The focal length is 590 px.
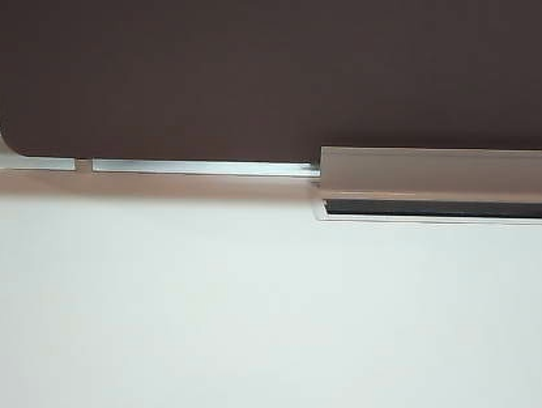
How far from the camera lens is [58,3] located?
0.735 meters

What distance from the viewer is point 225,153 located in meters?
0.812

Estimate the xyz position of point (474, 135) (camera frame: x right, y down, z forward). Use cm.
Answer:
(26.6, -8.9, 80.1)

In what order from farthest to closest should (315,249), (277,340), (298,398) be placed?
(315,249)
(277,340)
(298,398)

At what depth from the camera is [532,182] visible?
787mm

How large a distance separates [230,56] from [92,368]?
1.548 feet

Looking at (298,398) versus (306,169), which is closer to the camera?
(298,398)

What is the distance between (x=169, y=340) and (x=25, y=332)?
0.111m

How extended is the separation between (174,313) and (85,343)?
7.6 centimetres

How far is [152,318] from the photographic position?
0.469m

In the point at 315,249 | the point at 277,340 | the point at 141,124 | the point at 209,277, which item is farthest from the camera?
the point at 141,124

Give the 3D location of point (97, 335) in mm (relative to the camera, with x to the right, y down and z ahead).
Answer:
(-133, 100, 442)

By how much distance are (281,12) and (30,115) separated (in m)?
0.363

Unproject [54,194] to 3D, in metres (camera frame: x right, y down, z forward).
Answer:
(-0.272, -0.012, 0.733)

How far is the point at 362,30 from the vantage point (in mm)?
745

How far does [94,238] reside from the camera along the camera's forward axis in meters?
0.611

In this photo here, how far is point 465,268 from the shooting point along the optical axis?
1.889 ft

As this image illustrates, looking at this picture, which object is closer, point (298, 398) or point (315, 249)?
point (298, 398)

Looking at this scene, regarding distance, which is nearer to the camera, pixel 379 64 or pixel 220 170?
pixel 379 64

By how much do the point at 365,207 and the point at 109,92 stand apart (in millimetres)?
365

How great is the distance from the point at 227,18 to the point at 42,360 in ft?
1.592

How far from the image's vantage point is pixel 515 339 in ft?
1.516

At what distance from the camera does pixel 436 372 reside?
0.418m
